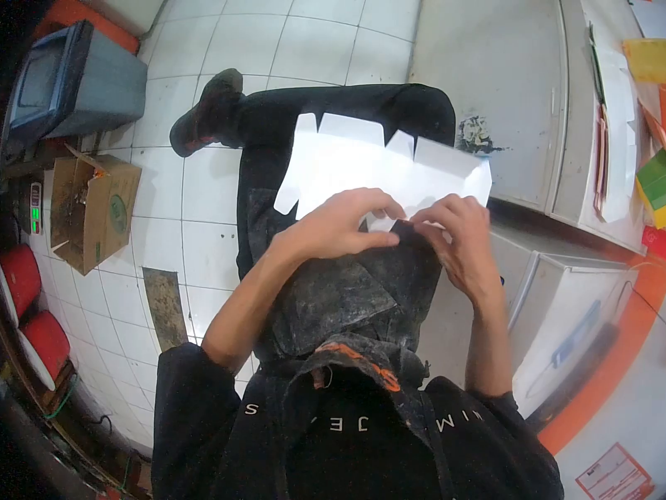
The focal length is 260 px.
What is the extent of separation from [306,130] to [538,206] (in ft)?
1.285

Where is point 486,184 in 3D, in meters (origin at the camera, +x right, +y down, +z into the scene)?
(0.240, -0.104, 0.343)

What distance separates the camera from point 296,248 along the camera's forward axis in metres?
0.301

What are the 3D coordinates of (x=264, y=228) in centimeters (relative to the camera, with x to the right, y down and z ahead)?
(-10.5, -3.2, 38.4)

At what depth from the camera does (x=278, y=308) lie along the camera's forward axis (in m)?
0.368

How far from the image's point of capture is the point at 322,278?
1.110 ft

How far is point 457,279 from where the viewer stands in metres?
0.284

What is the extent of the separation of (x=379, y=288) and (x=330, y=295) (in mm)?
70

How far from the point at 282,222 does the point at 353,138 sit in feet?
0.552

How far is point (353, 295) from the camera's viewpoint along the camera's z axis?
34.1 cm

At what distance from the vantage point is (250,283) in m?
0.301

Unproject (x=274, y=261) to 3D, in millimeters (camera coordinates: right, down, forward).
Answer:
(-70, 13, 299)

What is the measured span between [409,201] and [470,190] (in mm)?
100

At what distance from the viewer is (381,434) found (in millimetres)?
230

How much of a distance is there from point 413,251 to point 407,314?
0.098 metres

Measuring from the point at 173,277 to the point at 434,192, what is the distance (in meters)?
1.159

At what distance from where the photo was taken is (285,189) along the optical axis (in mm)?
394

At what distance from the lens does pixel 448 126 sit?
338 millimetres
